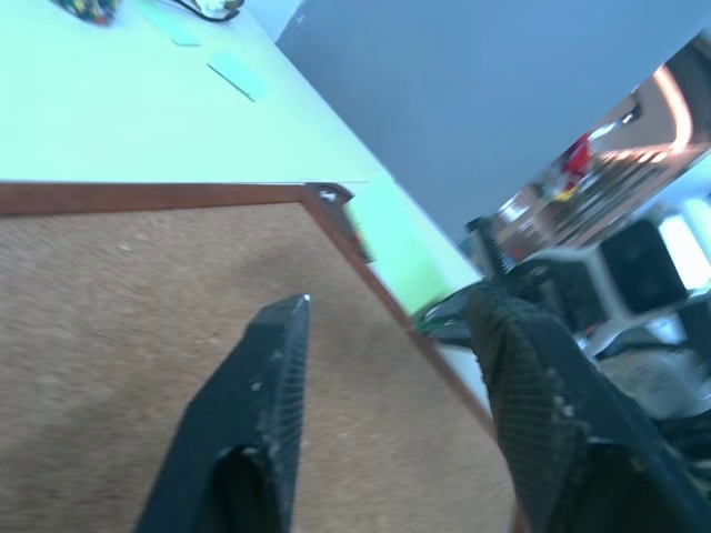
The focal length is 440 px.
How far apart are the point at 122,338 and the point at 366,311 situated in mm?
171

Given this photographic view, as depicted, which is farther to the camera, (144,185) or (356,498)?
(144,185)

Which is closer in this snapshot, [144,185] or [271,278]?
[144,185]

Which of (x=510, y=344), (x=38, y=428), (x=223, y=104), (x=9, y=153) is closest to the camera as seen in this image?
(x=510, y=344)

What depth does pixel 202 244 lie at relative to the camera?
0.779ft

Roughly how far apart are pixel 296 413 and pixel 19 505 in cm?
9.4

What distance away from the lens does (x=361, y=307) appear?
30.8cm

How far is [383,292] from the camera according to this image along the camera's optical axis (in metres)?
0.337

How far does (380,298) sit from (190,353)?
0.574 feet

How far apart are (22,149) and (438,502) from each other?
271mm

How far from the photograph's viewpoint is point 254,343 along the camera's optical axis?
7.6cm

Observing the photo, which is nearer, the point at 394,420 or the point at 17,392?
the point at 17,392

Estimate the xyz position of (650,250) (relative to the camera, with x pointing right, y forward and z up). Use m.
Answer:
(0.130, 0.191, 0.008)

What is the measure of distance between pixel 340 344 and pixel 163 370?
0.112 meters

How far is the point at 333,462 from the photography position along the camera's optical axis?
197 mm

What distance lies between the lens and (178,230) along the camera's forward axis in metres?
0.231

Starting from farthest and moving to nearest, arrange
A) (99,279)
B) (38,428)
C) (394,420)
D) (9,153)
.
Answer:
(394,420) > (9,153) > (99,279) > (38,428)

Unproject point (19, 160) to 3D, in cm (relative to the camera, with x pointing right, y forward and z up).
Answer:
(-15.6, 20.1, 5.1)

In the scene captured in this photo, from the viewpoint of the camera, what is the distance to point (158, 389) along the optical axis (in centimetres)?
16.3

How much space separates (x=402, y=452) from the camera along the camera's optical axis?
0.233 meters

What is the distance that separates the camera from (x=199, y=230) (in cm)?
24.3

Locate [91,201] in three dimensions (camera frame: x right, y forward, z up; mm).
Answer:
(-122, 200, 31)

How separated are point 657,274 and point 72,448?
0.765ft
